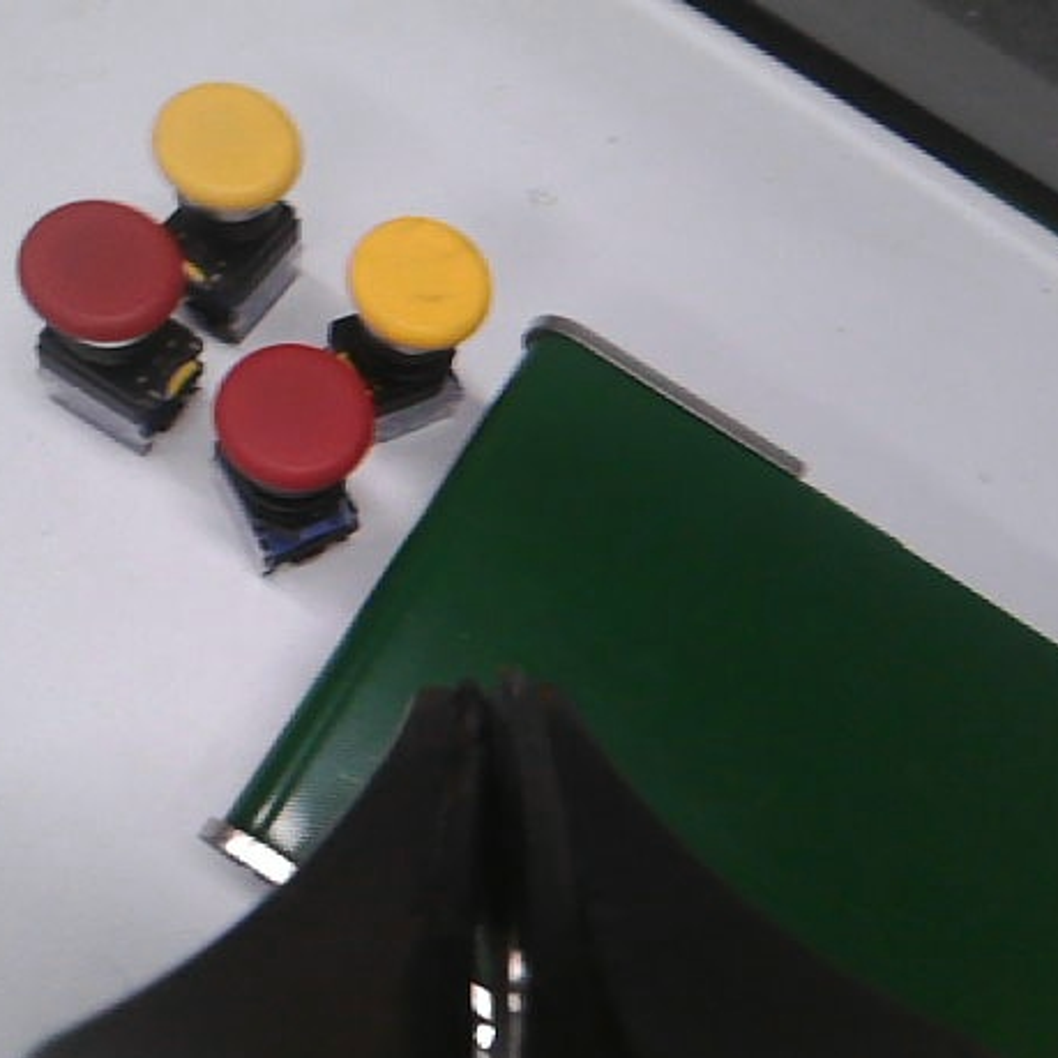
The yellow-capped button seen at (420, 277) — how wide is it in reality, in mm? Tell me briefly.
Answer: To grasp the yellow-capped button seen at (420, 277), the gripper must open about 36mm.
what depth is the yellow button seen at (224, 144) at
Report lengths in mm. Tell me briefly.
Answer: From where the picture was taken, the yellow button seen at (224, 144) is about 293mm away.
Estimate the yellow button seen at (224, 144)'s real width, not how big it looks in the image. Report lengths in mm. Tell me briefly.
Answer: Measured across, the yellow button seen at (224, 144) comes to 37mm.
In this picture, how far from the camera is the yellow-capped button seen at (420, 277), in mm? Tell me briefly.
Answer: Seen from the camera, the yellow-capped button seen at (420, 277) lies at a depth of 292mm.
